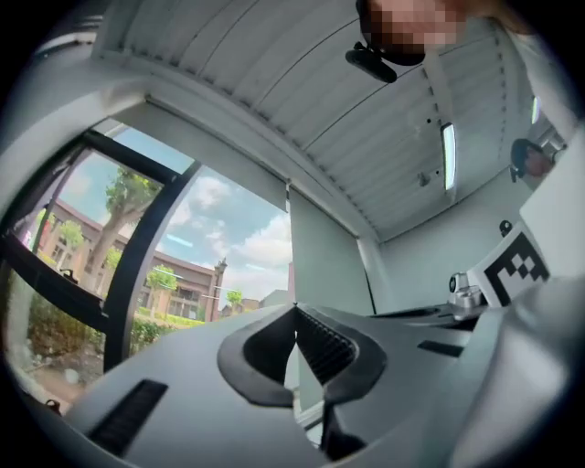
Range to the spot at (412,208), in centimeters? ~226.9 centimeters
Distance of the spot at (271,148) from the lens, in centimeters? ~126.5 centimeters
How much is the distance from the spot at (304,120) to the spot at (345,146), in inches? ~22.7 inches
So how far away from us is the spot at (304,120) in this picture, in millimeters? ~1227 millimeters
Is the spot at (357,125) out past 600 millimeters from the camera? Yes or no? yes
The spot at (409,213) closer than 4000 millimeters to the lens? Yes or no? yes
